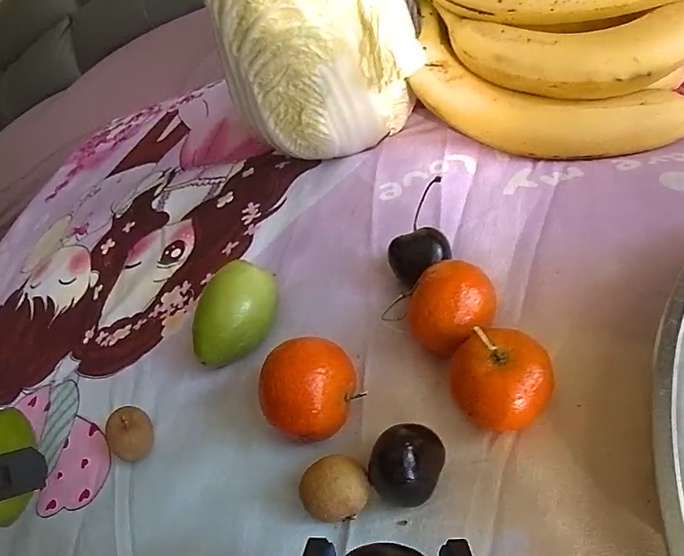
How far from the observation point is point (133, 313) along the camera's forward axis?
1.001ft

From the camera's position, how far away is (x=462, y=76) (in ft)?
0.85

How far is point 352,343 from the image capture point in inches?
8.55

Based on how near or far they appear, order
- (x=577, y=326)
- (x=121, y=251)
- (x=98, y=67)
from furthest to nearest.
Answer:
(x=98, y=67), (x=121, y=251), (x=577, y=326)

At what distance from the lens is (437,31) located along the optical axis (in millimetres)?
268

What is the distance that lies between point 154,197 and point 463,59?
0.25m

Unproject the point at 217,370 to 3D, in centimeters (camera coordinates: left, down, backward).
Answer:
(6.2, 4.4, -23.9)

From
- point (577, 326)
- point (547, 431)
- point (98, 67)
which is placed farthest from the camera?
point (98, 67)

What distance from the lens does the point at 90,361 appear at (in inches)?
11.57

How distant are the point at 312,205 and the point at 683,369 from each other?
214 millimetres

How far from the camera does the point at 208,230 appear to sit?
32.3cm

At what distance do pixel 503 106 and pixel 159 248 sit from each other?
236 millimetres

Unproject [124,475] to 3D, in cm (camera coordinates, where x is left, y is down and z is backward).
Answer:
(11.2, 9.2, -22.1)

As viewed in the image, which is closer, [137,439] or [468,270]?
[468,270]

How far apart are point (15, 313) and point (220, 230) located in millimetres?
214

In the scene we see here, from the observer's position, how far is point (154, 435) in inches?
9.00

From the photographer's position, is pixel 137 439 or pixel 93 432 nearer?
pixel 137 439

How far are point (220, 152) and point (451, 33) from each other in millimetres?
212

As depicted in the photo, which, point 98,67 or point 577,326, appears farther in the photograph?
point 98,67

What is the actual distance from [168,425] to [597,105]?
27.7 cm

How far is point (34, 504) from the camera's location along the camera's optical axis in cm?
23.5

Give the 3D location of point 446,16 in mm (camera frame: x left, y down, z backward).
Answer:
(-54, -154, -255)

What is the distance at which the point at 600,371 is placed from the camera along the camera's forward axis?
0.17 m
